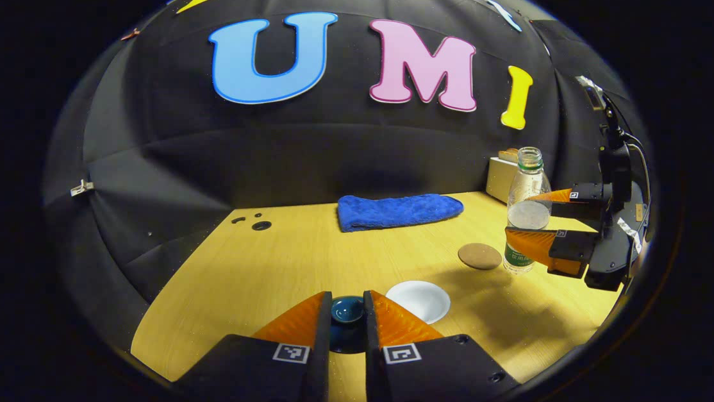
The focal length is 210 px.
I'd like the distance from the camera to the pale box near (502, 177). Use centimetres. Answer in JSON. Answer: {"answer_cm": 58.2}
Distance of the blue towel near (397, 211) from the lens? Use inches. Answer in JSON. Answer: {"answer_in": 20.8}
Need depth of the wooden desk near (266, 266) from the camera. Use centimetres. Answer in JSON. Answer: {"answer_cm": 33.2}
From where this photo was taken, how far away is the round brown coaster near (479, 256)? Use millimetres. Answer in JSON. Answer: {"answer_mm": 337}
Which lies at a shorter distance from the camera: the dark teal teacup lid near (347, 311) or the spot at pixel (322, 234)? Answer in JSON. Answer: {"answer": "dark teal teacup lid near (347, 311)"}
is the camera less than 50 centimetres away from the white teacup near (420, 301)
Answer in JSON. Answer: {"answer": true}
